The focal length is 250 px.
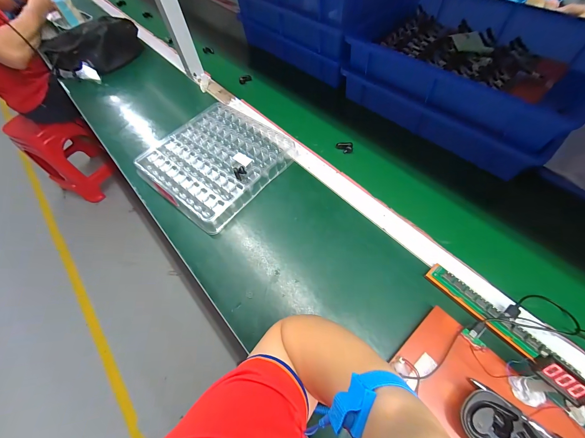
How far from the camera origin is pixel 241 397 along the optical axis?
209 mm

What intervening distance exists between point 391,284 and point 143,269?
1248 mm

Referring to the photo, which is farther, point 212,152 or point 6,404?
point 6,404

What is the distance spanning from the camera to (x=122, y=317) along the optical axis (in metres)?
1.152

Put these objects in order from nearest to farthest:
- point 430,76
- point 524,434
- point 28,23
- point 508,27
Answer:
point 524,434 → point 430,76 → point 508,27 → point 28,23

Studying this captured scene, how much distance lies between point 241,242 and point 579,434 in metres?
0.495

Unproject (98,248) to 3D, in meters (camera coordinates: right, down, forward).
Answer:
(-0.977, 0.148, 1.249)

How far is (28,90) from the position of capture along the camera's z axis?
105.9cm

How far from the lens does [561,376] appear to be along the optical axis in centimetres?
27.1

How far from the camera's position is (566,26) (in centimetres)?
44.9

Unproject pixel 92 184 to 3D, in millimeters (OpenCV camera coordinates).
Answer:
(-1118, -194, 1384)

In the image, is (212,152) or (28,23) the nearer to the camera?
(212,152)

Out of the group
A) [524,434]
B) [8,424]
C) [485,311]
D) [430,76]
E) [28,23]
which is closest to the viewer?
[524,434]

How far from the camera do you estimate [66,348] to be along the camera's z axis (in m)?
1.158

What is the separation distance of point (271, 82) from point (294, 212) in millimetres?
440

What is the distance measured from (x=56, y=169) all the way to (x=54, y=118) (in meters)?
0.297

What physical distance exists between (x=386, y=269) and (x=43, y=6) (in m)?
1.388

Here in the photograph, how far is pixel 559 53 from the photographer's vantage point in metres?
0.465

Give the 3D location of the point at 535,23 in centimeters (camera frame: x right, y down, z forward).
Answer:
(46.6, -37.5, 47.5)

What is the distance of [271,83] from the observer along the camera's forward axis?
2.293 ft

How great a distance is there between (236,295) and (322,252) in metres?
0.163

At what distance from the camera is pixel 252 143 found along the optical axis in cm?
54.1

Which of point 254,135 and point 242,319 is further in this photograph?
point 254,135
